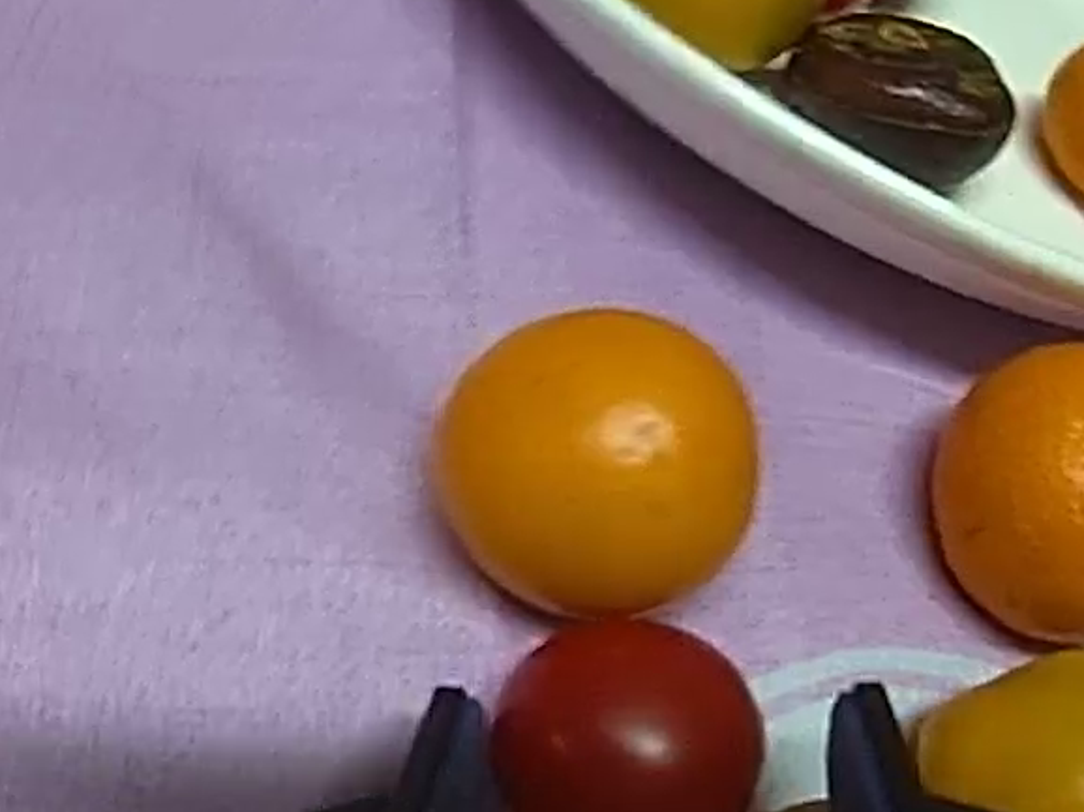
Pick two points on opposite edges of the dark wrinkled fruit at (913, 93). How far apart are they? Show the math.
Physical size ~ 4.0 cm
Opposite edges: (809, 32), (999, 145)
Size in the image = sqrt((999 - 809)**2 + (145 - 32)**2) = 221 px
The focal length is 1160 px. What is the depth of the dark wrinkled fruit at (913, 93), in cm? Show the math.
Distance = focal length * physical size / size in the image = 1160 * 4.0 / 221 = 21.0 cm
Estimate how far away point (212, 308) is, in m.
0.151
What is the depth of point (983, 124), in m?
0.195
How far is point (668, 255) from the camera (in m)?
0.188
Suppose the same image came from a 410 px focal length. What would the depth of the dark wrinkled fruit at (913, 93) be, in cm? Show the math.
Distance = focal length * physical size / size in the image = 410 * 4.0 / 221 = 7.4 cm
